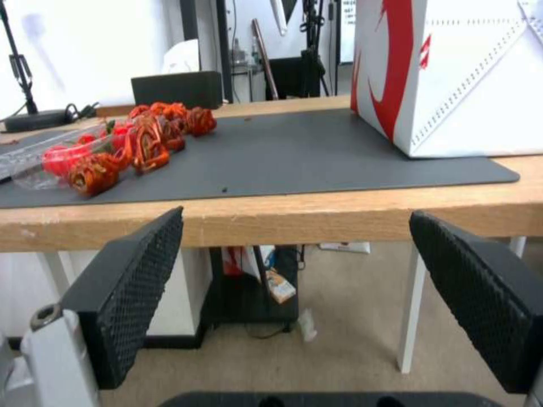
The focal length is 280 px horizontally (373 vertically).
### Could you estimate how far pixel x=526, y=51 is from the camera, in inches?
roughly 9.6 inches

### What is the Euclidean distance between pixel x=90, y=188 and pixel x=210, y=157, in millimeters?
roughly 133 millimeters

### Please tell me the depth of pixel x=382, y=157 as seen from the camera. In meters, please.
roughly 0.288 meters

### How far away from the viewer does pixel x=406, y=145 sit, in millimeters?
roughly 276 millimeters

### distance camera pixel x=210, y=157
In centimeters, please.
roughly 34.6 centimeters

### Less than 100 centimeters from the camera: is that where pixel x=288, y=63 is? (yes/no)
no

